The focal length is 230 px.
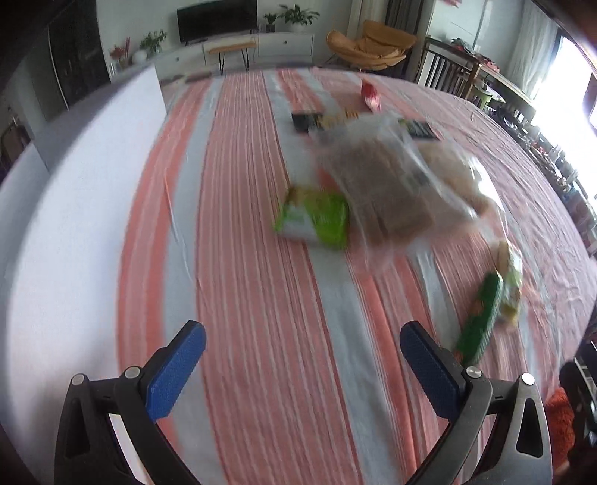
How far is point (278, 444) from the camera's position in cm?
10.3

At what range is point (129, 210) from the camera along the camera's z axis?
0.581 feet

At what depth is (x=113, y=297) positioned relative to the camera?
134mm

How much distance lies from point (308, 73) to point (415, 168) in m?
0.42

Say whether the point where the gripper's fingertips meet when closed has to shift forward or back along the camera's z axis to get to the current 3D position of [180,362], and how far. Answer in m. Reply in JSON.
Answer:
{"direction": "back", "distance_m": 0.050}

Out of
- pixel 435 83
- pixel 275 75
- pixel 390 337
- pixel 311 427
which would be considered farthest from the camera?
pixel 435 83

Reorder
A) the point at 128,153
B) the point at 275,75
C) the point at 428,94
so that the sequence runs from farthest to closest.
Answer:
1. the point at 428,94
2. the point at 275,75
3. the point at 128,153

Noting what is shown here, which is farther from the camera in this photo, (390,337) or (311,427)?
(390,337)

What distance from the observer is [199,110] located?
280 millimetres

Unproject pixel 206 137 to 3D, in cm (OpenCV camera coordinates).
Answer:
(-11.7, -14.6, 23.8)

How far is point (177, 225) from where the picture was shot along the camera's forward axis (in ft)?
0.57

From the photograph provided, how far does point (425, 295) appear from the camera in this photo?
15.6 centimetres

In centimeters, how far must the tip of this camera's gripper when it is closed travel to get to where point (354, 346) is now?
4.1

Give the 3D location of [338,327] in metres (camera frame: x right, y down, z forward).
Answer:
(0.024, 0.045, 0.143)

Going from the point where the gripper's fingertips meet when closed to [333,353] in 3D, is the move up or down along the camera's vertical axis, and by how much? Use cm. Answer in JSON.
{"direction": "down", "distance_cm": 2.6}

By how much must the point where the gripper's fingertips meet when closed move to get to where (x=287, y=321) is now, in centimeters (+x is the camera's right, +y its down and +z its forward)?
(-0.9, 0.7, 1.2)

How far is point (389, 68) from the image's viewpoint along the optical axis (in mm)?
1702

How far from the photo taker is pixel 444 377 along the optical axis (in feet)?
0.21

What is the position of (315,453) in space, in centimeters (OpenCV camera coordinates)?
(0.8, 11.9, 10.1)

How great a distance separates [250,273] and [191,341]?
71mm

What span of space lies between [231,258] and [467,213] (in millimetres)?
178

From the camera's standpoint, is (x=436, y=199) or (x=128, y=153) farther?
(x=128, y=153)

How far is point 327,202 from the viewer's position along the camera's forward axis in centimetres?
17.8

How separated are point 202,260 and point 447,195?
0.620 feet

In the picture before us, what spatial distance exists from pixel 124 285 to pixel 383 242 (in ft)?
0.66

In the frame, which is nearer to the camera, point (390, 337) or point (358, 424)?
point (358, 424)

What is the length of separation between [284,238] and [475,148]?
395mm
